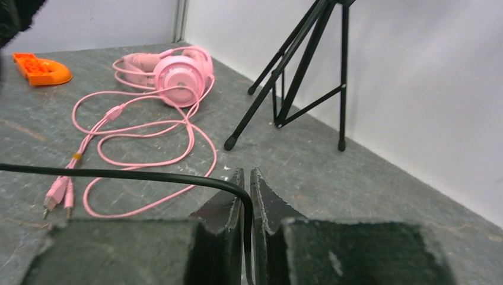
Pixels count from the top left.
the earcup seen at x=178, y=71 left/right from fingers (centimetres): left 13.5
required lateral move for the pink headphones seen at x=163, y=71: left
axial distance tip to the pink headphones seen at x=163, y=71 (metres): 0.333
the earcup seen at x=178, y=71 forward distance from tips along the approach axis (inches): 13.1
